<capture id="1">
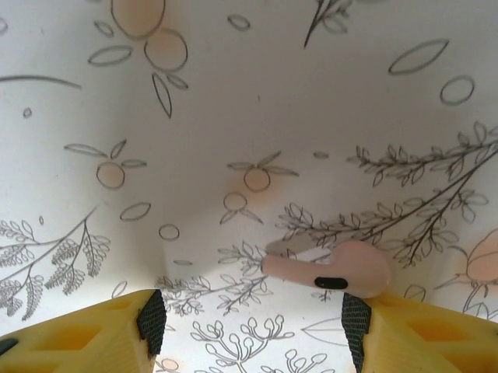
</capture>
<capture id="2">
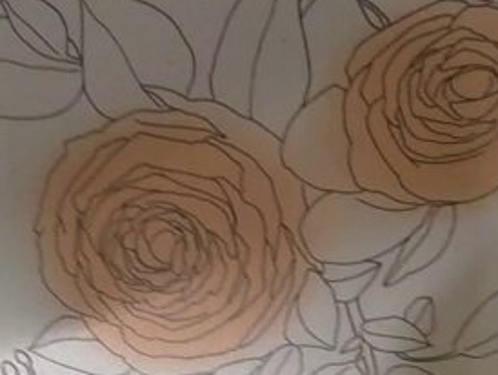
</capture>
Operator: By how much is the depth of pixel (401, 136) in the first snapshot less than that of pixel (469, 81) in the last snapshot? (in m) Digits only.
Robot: 0.025
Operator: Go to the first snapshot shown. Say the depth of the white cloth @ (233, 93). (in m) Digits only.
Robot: 0.069
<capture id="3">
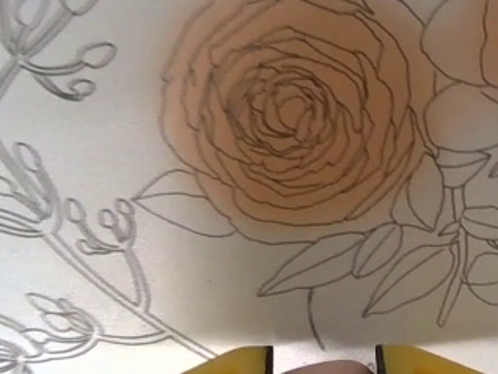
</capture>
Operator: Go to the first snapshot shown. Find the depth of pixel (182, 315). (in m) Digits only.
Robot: 0.104
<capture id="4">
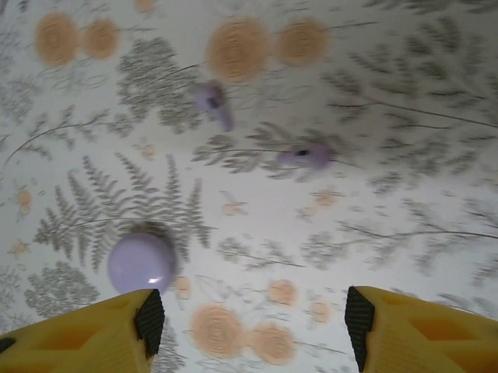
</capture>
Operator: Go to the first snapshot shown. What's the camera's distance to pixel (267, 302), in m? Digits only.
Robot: 0.096
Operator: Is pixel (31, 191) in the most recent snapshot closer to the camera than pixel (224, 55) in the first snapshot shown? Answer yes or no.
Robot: No.
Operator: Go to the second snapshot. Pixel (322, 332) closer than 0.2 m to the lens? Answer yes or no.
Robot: Yes.
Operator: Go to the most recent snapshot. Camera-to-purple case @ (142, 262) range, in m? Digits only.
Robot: 0.210
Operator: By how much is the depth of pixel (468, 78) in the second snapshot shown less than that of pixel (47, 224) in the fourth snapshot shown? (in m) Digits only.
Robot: 0.155
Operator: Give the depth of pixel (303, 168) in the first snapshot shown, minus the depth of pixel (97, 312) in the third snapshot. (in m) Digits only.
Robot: -0.031
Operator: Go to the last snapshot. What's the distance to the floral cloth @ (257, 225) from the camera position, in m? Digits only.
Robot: 0.203
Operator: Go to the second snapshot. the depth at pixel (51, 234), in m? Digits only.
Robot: 0.101
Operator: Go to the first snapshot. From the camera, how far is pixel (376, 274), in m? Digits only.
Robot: 0.081
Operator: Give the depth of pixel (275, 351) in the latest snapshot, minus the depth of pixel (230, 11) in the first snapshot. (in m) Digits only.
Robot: 0.145
